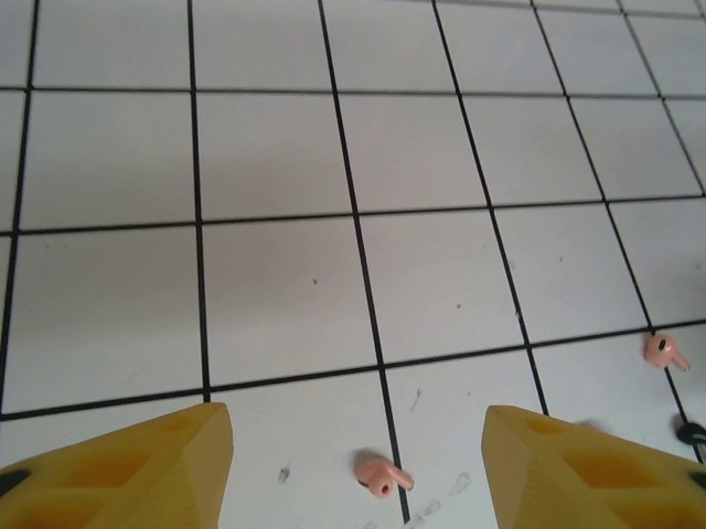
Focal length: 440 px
depth check: point (588, 103) beyond point (450, 435)?
[a] No
[b] Yes
Answer: b
If you measured from the camera, would point (77, 364) or point (18, 473) be closer?
[a] point (18, 473)
[b] point (77, 364)
Answer: a
Say the depth of point (413, 52).
[a] 13.7 inches
[b] 6.3 inches
[c] 29.9 inches
Answer: a
What margin of depth does point (268, 86) have over point (333, 430)?
[a] 7.4 inches
[b] 12.3 inches
[c] 2.7 inches
[d] 4.5 inches
Answer: c
distance from point (77, 364) to point (413, 52)?
[a] 12.6 inches
[b] 19.2 inches
[c] 8.3 inches
Answer: a
What's the distance between point (268, 86) and point (333, 430)?
[a] 14.0 inches
[b] 9.3 inches
[c] 21.2 inches
Answer: b
